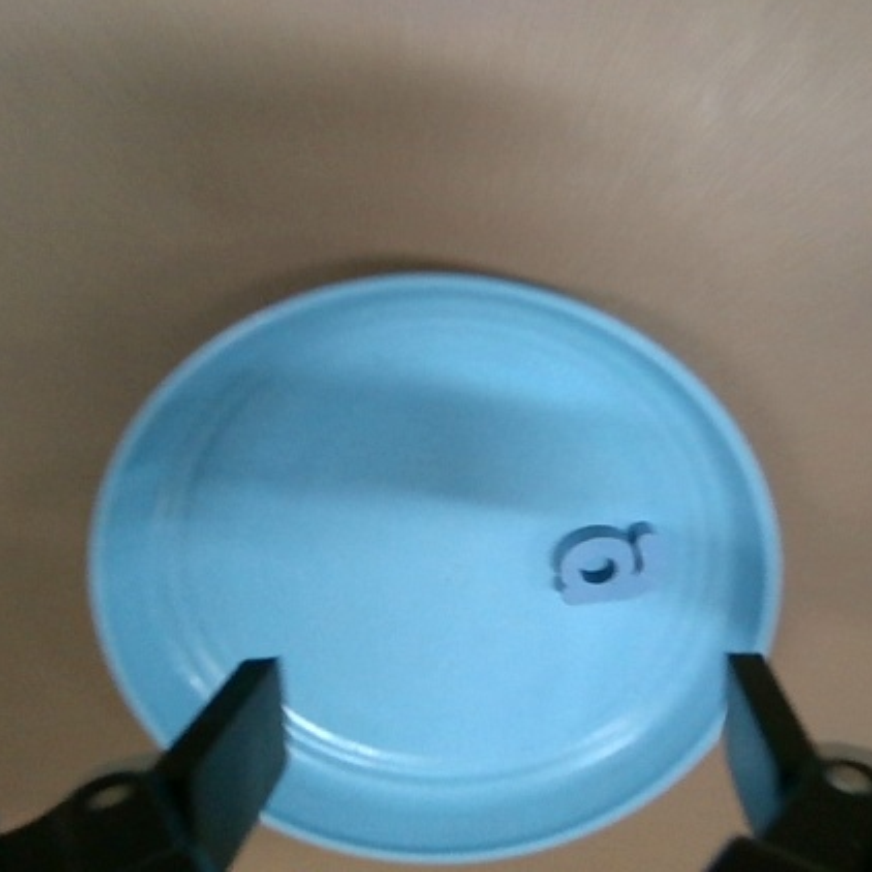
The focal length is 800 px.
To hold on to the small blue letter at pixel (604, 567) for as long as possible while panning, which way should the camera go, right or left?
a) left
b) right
b)
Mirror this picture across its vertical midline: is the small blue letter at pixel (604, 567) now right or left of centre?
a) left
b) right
a)
